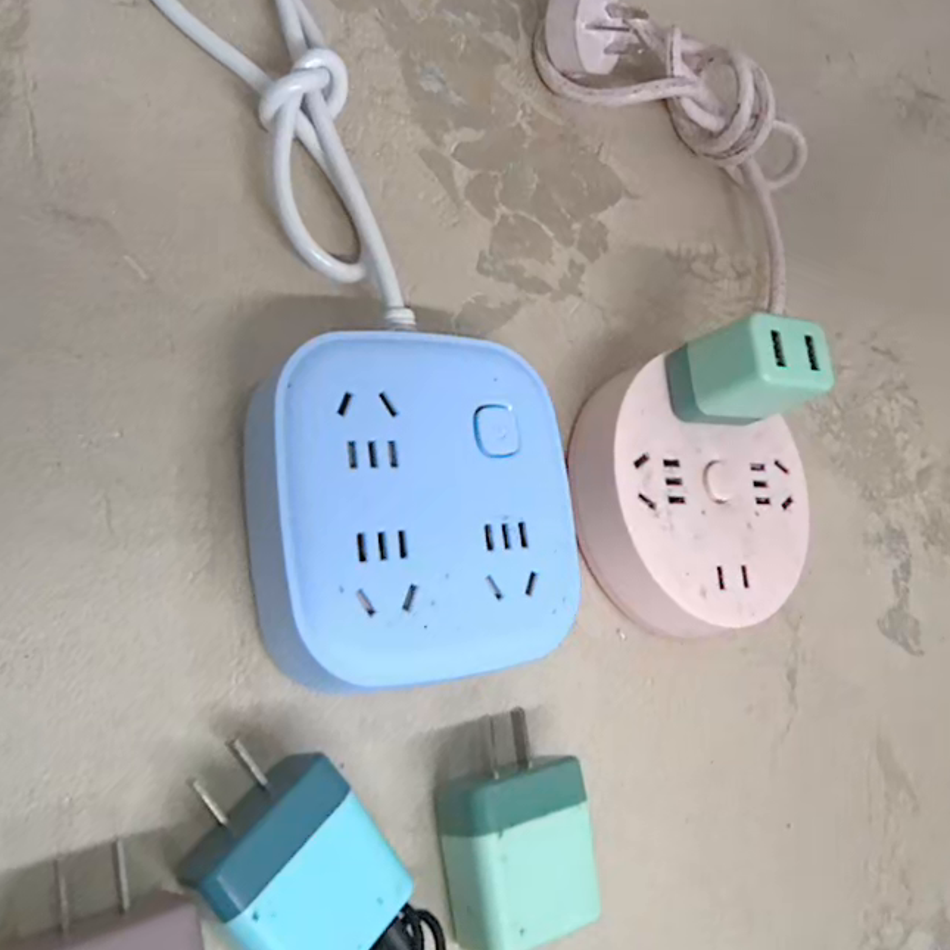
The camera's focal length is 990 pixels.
1. What distance separates the teal plug located at [507, 818] from the camera? Reply in plain English.
The estimated depth of the teal plug located at [507, 818] from the camera is 28.5 centimetres.
2. Any idea how wide the teal plug located at [507, 818] is? Reply in plain English.
Width-wise, the teal plug located at [507, 818] comes in at 4.5 centimetres.
